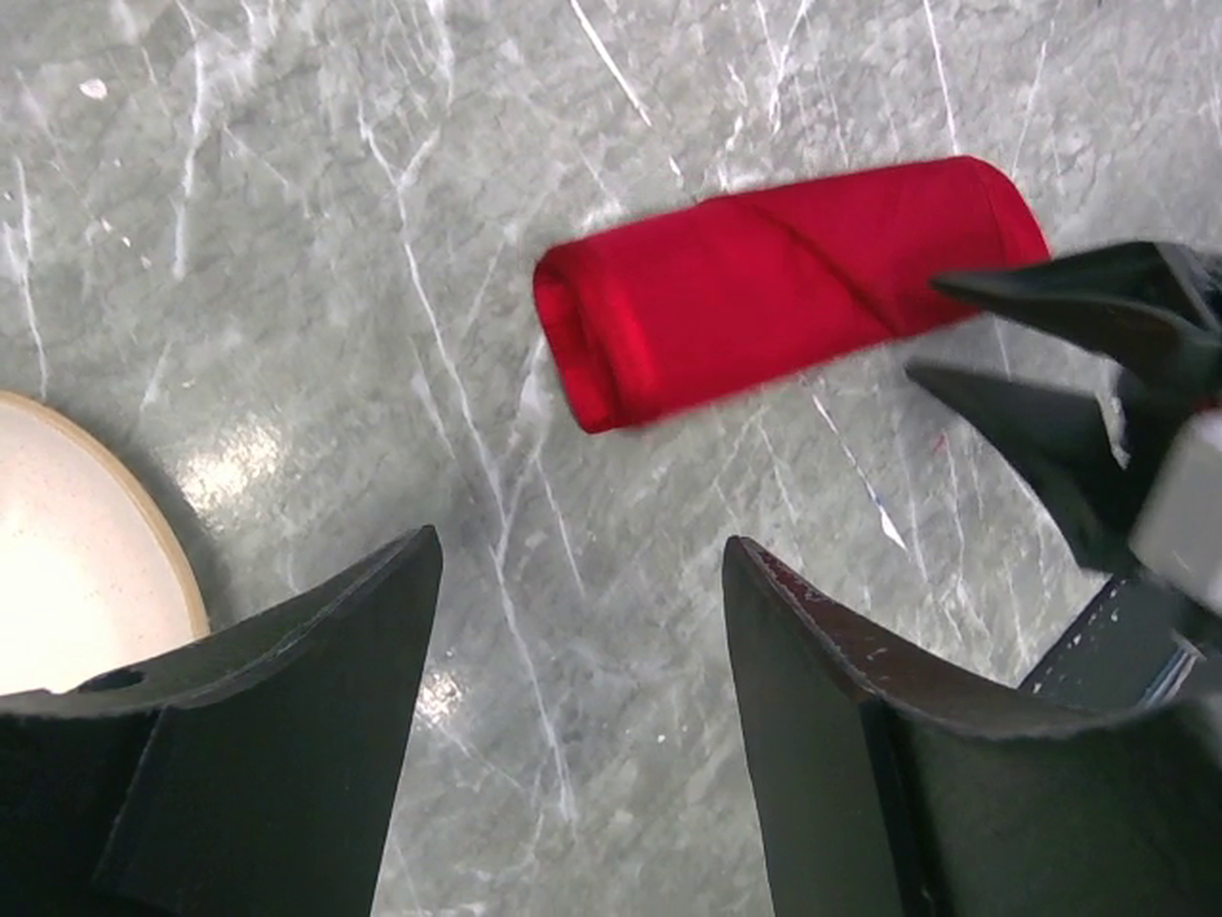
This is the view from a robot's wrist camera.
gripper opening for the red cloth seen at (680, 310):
8 cm
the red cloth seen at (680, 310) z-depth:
28 cm
